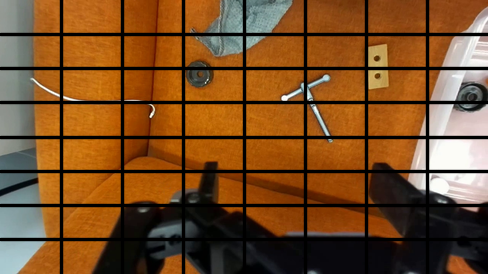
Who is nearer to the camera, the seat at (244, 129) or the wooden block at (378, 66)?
The wooden block.
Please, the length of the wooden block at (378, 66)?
8.8 centimetres.
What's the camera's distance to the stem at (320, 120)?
64.5 centimetres.
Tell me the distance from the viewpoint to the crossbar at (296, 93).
64.2 centimetres.
